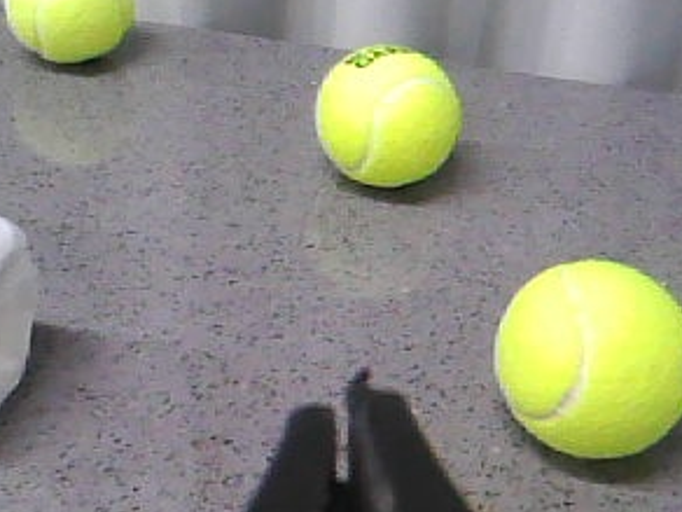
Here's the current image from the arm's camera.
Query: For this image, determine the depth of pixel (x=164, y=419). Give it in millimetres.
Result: 408
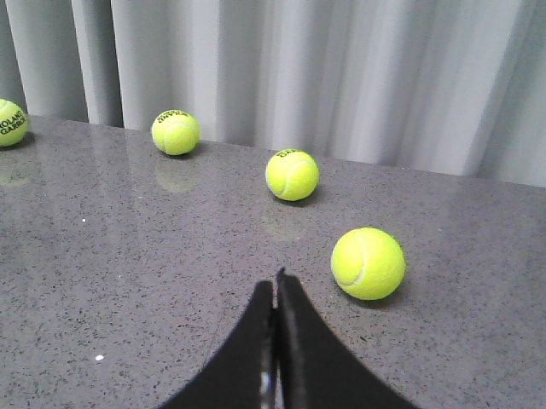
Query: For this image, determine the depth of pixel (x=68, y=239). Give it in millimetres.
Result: 447
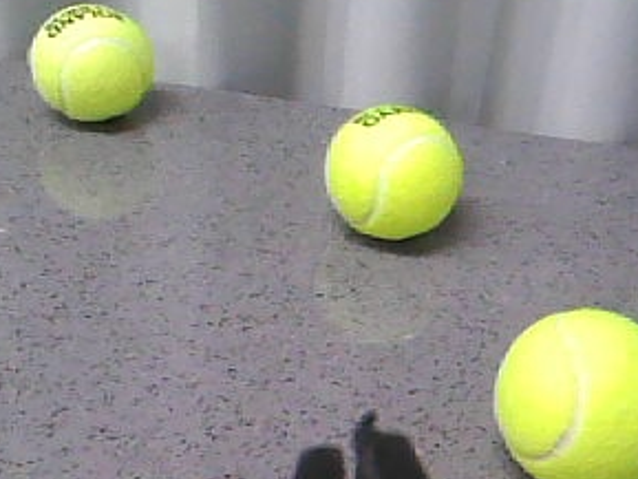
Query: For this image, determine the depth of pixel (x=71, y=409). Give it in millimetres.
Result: 424
